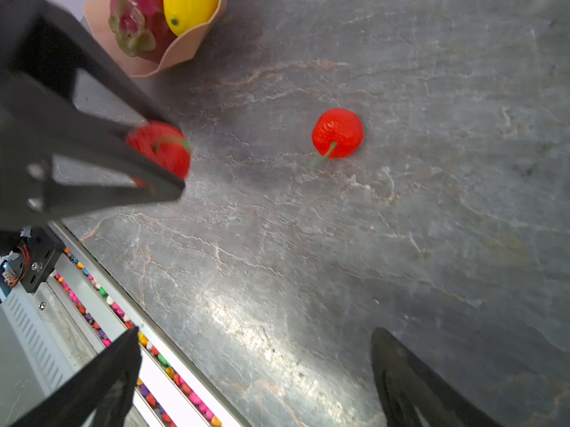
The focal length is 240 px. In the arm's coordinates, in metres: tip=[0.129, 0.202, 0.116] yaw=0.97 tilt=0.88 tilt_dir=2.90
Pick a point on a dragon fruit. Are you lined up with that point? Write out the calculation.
Dragon fruit: pixel (138, 24)
Going straight down, the gripper lands at: (304, 320)
Error right in the image ≈ -0.152 m
Error up in the image ≈ 0.290 m
Image right, in the arm's axes = (cos(yaw), sin(yaw)) = (cos(0.97), sin(0.97)) = (0.565, 0.825)
Image up, in the arm's axes = (-sin(yaw), cos(yaw)) = (-0.825, 0.565)
Move = error right * image right + error up * image up = -0.152 * (0.565, 0.825) + 0.290 * (-0.825, 0.565) = (-0.325, 0.038) m
Target = tip + move = (0.129, 0.202) + (-0.325, 0.038) = (-0.196, 0.240) m
Distance to move = sqrt((-0.325)^2 + 0.038^2) = 0.327 m
Lined up (within 0.02 m)? 0.327 >= 0.02, so no
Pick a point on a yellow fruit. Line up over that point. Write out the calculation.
Yellow fruit: pixel (188, 14)
Going straight down, the gripper lands at: (304, 320)
Error right in the image ≈ -0.084 m
Error up in the image ≈ 0.272 m
Image right, in the arm's axes = (cos(yaw), sin(yaw)) = (cos(0.97), sin(0.97)) = (0.565, 0.825)
Image up, in the arm's axes = (-sin(yaw), cos(yaw)) = (-0.825, 0.565)
Move = error right * image right + error up * image up = -0.084 * (0.565, 0.825) + 0.272 * (-0.825, 0.565) = (-0.272, 0.084) m
Target = tip + move = (0.129, 0.202) + (-0.272, 0.084) = (-0.143, 0.286) m
Distance to move = sqrt((-0.272)^2 + 0.084^2) = 0.285 m
Lined up already (within 0.02 m)? 0.285 >= 0.02, so no
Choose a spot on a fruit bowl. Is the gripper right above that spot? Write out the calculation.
Fruit bowl: pixel (181, 51)
Going straight down, the gripper lands at: (304, 320)
Error right in the image ≈ -0.103 m
Error up in the image ≈ 0.252 m
Image right, in the arm's axes = (cos(yaw), sin(yaw)) = (cos(0.97), sin(0.97)) = (0.565, 0.825)
Image up, in the arm's axes = (-sin(yaw), cos(yaw)) = (-0.825, 0.565)
Move = error right * image right + error up * image up = -0.103 * (0.565, 0.825) + 0.252 * (-0.825, 0.565) = (-0.266, 0.057) m
Target = tip + move = (0.129, 0.202) + (-0.266, 0.057) = (-0.137, 0.259) m
Distance to move = sqrt((-0.266)^2 + 0.057^2) = 0.272 m
Lined up (within 0.02 m)? 0.272 >= 0.02, so no
